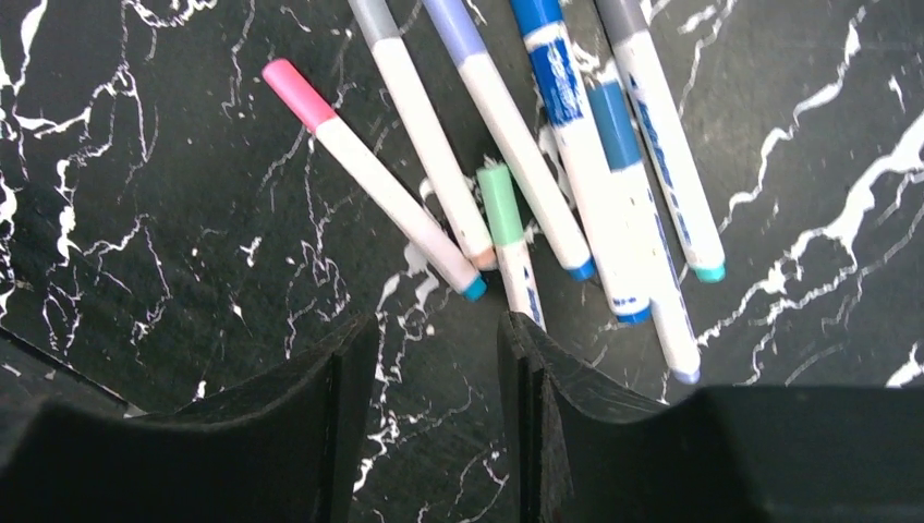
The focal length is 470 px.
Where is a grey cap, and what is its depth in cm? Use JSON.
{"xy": [633, 24], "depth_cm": 15.4}
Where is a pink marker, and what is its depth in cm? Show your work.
Location: (335, 135)
Opposite edges: (269, 63), (481, 295)
Apparent size = sqrt((481 - 269)^2 + (295 - 63)^2) = 314 px
Actual size ≈ 12.4 cm
Distance from the camera = focal length * actual size / apparent size = 470 * 12.4 / 314 = 18.6 cm
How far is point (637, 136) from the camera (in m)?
0.172
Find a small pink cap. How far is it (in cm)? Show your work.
Location: (313, 109)
Opposite edges: (270, 63), (323, 121)
Apparent size = sqrt((323 - 270)^2 + (121 - 63)^2) = 79 px
Actual size ≈ 2.9 cm
Distance from the camera = focal length * actual size / apparent size = 470 * 2.9 / 79 = 17.3 cm
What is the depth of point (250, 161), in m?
0.205
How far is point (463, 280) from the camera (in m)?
0.196
